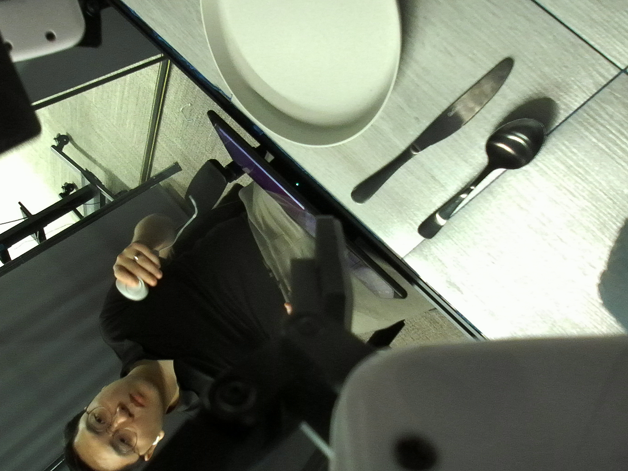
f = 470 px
Which of the spot at (93, 169) or the spot at (459, 400) is the shorter distance from the camera?

the spot at (459, 400)

The spot at (459, 400) from the spot at (333, 35), distance? I need it in mm.

456 mm

So how far away from us is the spot at (486, 425) in this picture? I need it in mm.

73 mm

